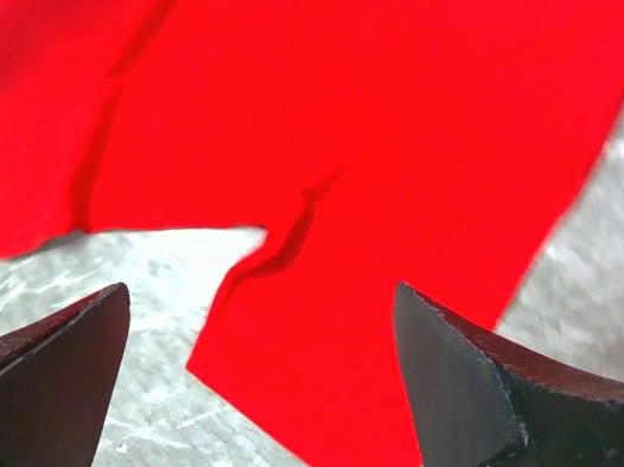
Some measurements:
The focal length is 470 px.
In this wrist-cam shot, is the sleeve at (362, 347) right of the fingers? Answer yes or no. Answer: Yes
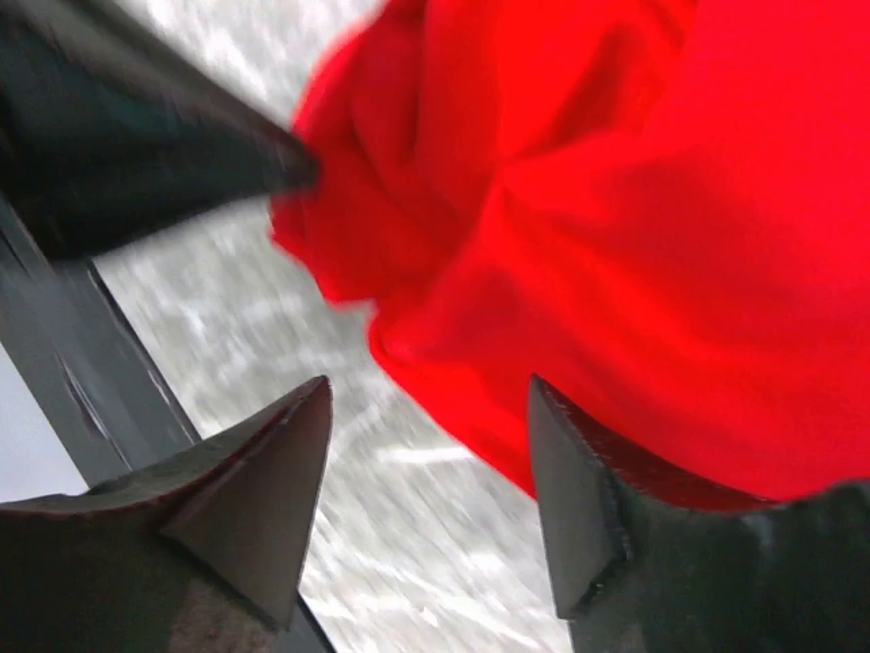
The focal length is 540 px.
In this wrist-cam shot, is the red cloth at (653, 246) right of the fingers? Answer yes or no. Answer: Yes
